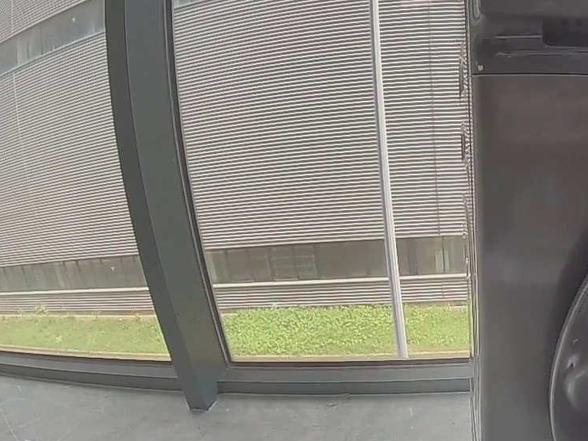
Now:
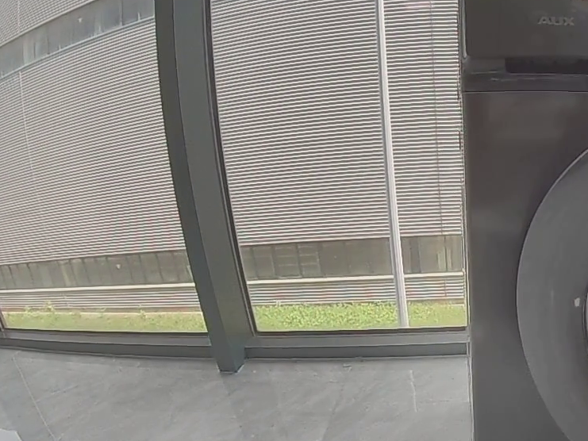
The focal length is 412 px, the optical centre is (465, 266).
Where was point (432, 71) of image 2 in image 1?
[429, 71]
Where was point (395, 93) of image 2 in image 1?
[390, 93]
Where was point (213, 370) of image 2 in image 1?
[182, 407]
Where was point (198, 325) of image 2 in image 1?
[166, 354]
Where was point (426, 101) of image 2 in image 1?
[423, 100]
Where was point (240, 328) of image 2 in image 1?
[211, 358]
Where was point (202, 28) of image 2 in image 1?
[162, 20]
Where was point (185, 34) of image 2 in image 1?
[139, 25]
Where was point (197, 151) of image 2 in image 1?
[155, 161]
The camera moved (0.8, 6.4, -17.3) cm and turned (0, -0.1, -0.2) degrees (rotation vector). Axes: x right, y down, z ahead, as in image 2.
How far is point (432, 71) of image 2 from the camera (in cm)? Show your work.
Same point in image 1: (429, 71)
Lens distortion: too large to triangulate
Estimated depth ≈ 104.6 cm
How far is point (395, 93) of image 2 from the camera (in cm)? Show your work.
Same point in image 1: (390, 93)
Lens distortion: too large to triangulate
Estimated depth ≈ 106.5 cm
